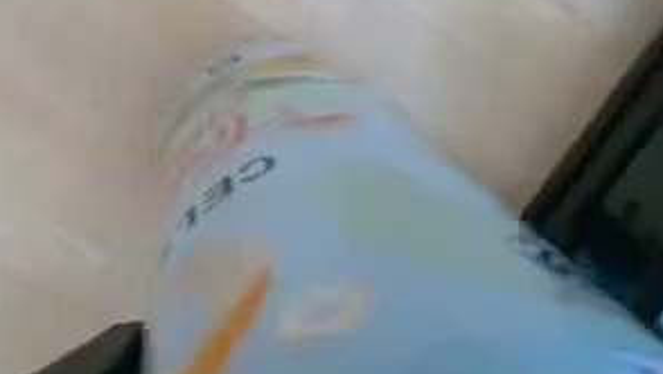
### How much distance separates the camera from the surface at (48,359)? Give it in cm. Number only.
20.6

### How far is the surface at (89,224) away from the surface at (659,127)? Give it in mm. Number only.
150

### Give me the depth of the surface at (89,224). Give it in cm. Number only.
19.5

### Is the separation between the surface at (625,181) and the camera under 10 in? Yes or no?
Yes

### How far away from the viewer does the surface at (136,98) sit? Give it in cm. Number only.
18.7

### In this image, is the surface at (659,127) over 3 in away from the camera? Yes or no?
Yes

